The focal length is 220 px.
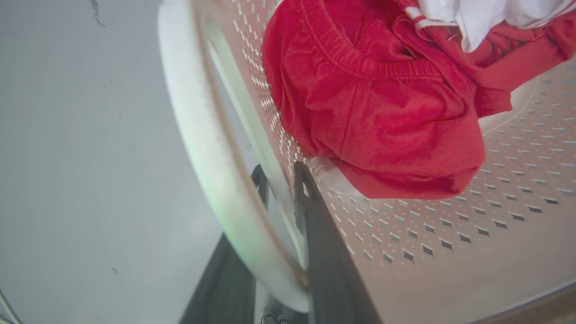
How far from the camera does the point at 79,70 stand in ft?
1.008

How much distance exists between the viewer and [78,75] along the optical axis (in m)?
0.309

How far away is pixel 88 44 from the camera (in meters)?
0.301

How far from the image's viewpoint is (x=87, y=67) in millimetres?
306

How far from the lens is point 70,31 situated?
11.78 inches

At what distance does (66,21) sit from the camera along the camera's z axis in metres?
0.297

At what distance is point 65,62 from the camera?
307mm

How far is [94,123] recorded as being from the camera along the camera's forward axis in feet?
1.054

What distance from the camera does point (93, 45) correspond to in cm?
30.1
